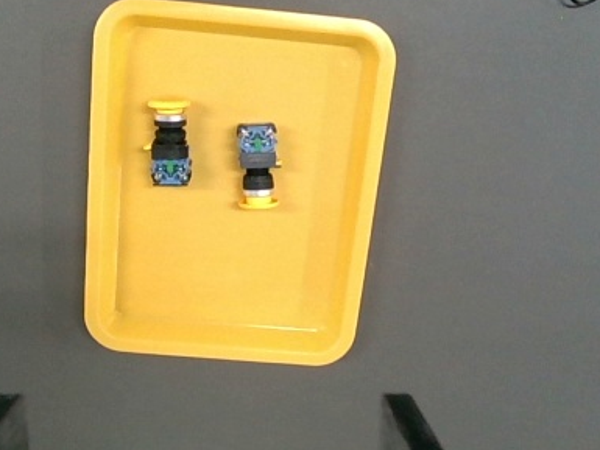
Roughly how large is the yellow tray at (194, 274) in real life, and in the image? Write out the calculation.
Actual span ≈ 33.4 cm
Edges: (219, 357), (248, 9)
Span in the image = √((248 - 219)² + (357 - 9)²) = 349 px
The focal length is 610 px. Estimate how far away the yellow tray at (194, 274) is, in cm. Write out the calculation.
Distance from the camera = focal length · actual span / span in the image = 610 · 33.4 / 349 = 58.4 cm
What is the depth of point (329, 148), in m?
0.576
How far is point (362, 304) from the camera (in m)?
0.615
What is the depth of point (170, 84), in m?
0.559
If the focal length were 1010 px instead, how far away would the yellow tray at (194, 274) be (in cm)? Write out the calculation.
Distance from the camera = focal length · actual span / span in the image = 1010 · 33.4 / 349 = 96.7 cm
